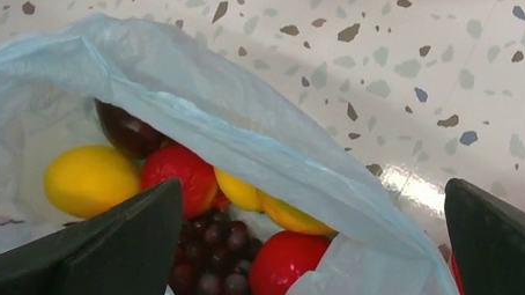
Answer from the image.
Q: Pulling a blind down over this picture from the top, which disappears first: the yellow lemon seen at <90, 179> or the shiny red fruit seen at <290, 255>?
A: the yellow lemon
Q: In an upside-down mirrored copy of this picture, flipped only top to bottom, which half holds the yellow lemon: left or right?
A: left
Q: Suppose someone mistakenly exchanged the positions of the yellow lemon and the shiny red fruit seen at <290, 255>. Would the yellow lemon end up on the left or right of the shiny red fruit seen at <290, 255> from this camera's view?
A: right
